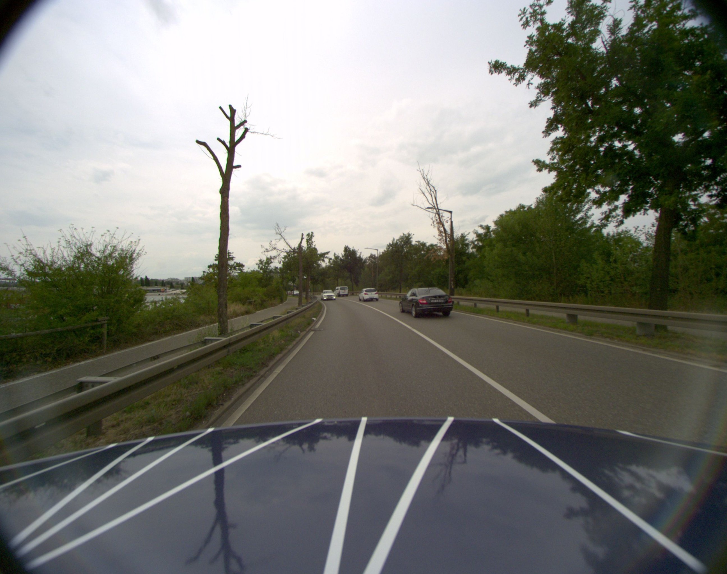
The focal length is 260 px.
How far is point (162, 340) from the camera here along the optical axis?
7.90 m

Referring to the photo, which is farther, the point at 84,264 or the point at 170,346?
the point at 170,346

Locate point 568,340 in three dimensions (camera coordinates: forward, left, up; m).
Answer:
(7.26, -5.79, -1.44)

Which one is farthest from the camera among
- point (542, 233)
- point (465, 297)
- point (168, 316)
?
point (465, 297)

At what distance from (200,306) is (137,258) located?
164 inches

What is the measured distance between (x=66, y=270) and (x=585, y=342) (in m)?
12.7

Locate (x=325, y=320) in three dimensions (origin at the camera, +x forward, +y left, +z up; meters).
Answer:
(13.82, 2.14, -1.66)

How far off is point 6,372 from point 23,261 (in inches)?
92.9

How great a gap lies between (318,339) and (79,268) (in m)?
6.18

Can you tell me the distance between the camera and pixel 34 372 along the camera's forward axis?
14.9ft

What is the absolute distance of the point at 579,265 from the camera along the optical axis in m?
16.2

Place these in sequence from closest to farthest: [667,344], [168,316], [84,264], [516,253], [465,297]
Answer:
[84,264]
[667,344]
[168,316]
[516,253]
[465,297]

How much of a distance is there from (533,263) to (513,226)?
3452mm

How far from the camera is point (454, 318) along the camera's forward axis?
1034cm

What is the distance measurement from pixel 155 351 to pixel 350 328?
6.46 m

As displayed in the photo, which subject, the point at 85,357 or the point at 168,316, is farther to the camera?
the point at 168,316

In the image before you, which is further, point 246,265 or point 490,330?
point 246,265

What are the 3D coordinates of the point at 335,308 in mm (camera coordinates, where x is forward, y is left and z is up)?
(21905, 2512, -1593)

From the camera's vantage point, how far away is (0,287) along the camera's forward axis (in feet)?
16.1

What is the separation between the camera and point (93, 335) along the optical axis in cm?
579

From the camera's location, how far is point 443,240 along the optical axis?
18.4 m

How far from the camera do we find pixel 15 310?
504 centimetres

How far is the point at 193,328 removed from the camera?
9684 mm
